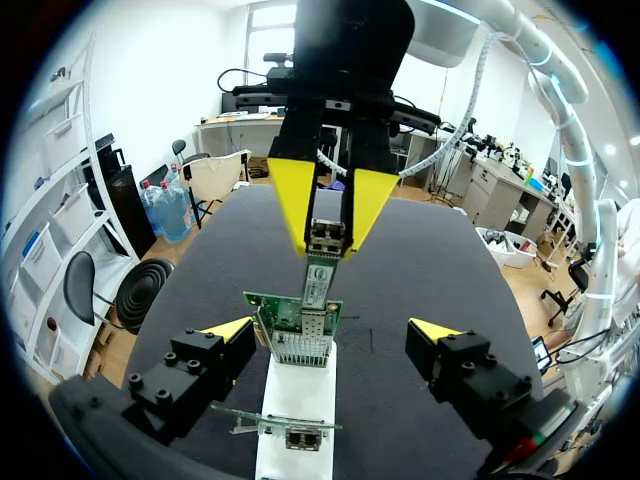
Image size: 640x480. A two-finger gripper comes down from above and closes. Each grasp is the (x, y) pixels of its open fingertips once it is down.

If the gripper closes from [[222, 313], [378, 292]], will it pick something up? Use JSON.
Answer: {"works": false, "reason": "slips"}

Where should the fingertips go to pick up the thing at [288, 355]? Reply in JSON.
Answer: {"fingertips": [[225, 276], [363, 261]]}

